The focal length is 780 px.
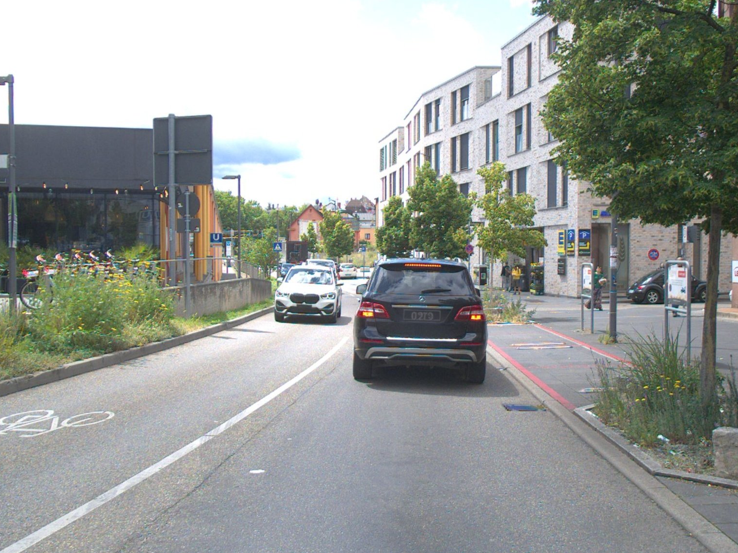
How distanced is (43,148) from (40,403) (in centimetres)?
1472

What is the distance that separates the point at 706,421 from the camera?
6.67m

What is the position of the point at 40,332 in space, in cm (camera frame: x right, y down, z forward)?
(-522, 85, 1264)

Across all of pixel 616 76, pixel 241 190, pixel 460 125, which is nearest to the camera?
pixel 616 76

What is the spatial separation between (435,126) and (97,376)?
5242cm

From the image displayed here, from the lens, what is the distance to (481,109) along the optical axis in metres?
52.9

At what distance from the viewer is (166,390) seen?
1003 cm

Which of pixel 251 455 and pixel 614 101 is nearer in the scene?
pixel 251 455

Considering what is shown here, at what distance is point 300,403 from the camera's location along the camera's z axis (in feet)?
30.7

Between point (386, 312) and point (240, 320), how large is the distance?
1104 centimetres

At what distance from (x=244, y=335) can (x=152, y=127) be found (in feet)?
22.7

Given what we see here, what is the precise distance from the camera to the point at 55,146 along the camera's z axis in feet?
72.3

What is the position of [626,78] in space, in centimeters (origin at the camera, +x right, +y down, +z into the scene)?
(232, -170, 696)

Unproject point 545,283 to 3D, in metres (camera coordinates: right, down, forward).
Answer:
(9.67, 0.39, 42.40)

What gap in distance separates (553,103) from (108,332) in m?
8.40

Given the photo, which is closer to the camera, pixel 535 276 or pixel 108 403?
pixel 108 403

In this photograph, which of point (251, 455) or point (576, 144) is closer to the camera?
point (251, 455)

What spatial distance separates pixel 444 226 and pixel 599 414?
3332 cm

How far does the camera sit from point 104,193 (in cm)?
2631

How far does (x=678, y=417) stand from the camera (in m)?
6.88

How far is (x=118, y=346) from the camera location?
42.4 ft

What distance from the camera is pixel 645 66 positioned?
756 cm

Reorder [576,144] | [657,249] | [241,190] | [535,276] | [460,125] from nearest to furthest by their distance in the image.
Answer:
[576,144]
[241,190]
[657,249]
[535,276]
[460,125]
